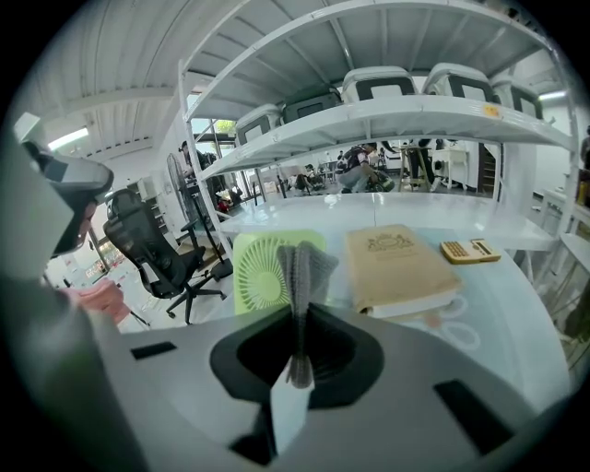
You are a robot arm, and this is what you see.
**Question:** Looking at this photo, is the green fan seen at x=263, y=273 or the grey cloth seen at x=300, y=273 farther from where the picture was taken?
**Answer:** The green fan lies farther out.

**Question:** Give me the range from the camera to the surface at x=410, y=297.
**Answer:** I'd say 13.9 centimeters.

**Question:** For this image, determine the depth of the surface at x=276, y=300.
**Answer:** Estimated at 14.9 centimeters.

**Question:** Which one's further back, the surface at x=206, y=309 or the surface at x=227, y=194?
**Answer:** It's the surface at x=227, y=194.

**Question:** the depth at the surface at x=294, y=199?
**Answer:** 116.6 centimeters, roughly.

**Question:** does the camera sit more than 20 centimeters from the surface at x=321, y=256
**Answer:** no

